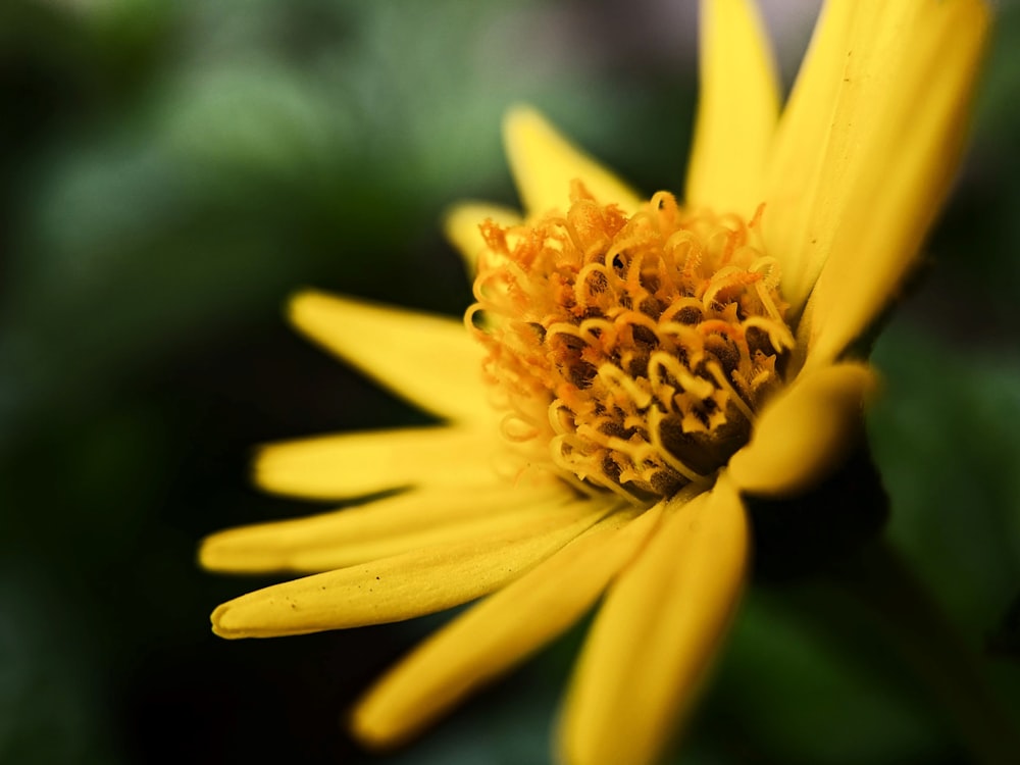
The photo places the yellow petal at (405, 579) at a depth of 2.4 inches.
